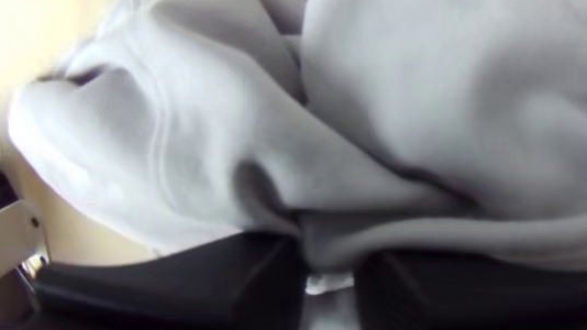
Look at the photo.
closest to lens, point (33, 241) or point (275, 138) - Point (275, 138).
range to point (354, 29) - 0.076 metres.
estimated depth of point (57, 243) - 0.217 metres.
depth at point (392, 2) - 0.071 metres.
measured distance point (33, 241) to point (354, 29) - 0.263 metres.
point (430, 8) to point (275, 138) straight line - 0.042 metres.
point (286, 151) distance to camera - 0.079 metres.
